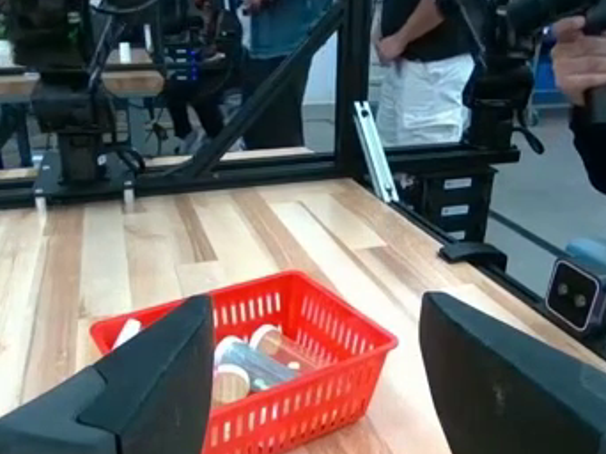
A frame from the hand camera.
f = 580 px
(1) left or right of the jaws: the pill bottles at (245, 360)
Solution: Left.
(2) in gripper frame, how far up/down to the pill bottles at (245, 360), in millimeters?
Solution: Down: 148 millimeters.
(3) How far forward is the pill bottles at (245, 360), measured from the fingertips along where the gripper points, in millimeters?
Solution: Approx. 210 millimeters.
